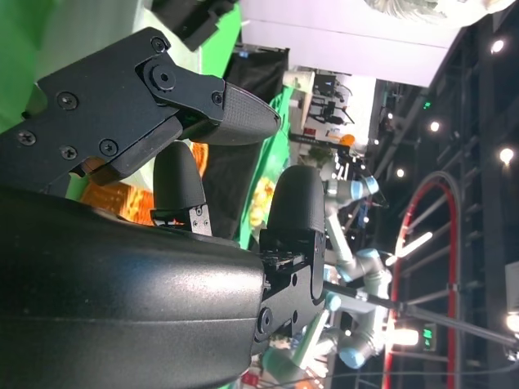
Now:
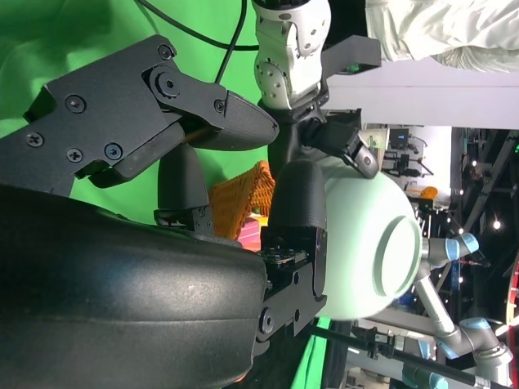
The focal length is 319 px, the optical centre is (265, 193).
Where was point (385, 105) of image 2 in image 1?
[316, 49]
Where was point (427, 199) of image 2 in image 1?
[345, 146]
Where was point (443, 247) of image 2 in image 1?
[349, 188]
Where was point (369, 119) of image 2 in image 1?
[298, 62]
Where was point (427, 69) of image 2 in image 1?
[358, 13]
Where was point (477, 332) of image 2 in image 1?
[368, 260]
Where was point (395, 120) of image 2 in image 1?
[325, 66]
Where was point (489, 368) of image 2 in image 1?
[373, 287]
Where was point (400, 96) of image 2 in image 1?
[331, 40]
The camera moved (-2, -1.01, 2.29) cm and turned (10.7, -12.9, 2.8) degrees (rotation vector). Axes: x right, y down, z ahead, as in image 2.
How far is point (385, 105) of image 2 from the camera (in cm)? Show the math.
Match in image 1: (316, 49)
Lens distortion: small
Without the rotation = (316, 49) rotated by (-10.7, 12.9, -2.8) degrees = (382, 106)
Disparity in x = 382 − 385 = -3 px, too small to triangulate
Depth by eye ≈ 237.5 cm
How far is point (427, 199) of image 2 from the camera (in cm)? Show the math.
Match in image 1: (345, 146)
Lens distortion: small
Without the rotation = (345, 146) rotated by (-10.7, 12.9, -2.8) degrees = (425, 199)
Disparity in x = 425 − 427 = -2 px, too small to triangulate
Depth by eye ≈ 298.8 cm
